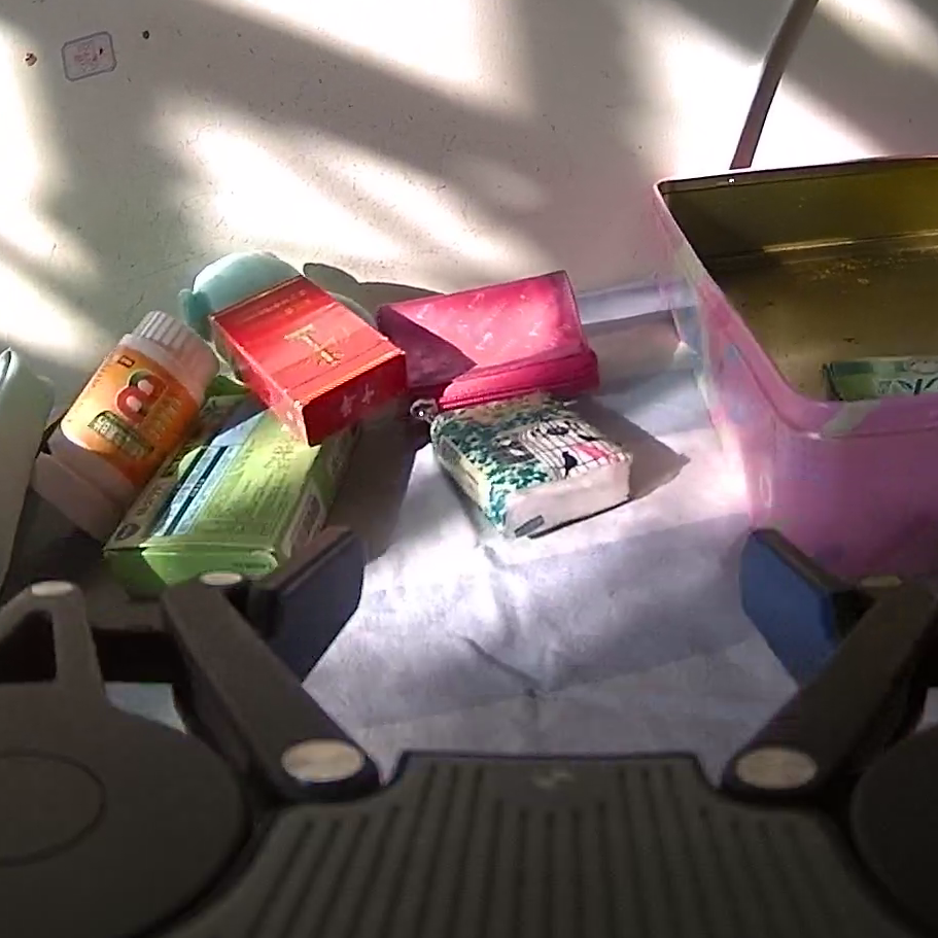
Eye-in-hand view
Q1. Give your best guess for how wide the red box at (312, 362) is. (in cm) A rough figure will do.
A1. 6 centimetres

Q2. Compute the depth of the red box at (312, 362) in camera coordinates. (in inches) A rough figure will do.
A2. 13 inches

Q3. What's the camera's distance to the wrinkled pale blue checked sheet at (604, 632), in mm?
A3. 238 millimetres

